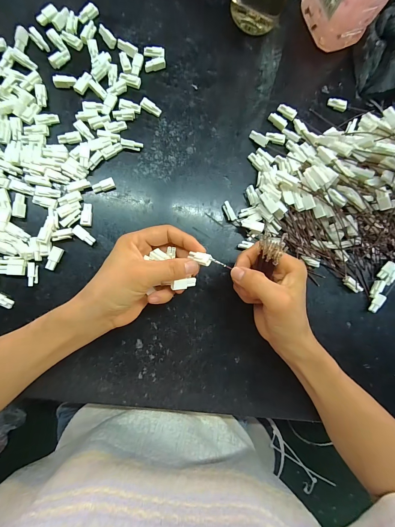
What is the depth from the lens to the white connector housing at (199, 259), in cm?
24.4
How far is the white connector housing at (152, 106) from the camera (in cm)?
31.0
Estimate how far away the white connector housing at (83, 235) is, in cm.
28.2
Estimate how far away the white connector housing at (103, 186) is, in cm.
29.3
